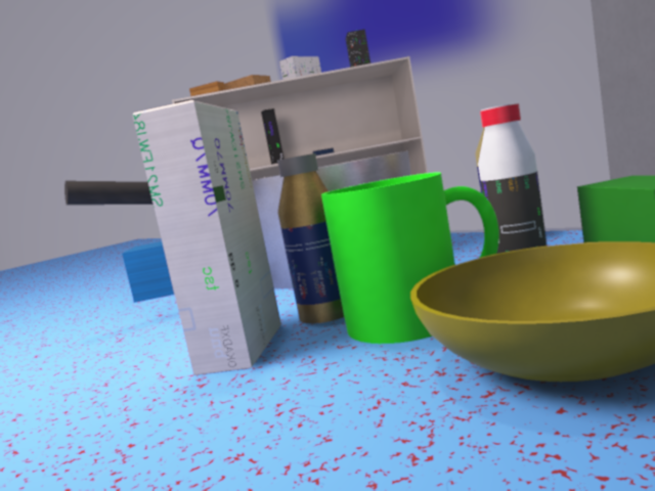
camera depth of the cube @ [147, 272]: 0.639 m
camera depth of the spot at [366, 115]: 2.085 m
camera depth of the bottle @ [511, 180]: 0.424 m
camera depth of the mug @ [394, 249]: 0.331 m
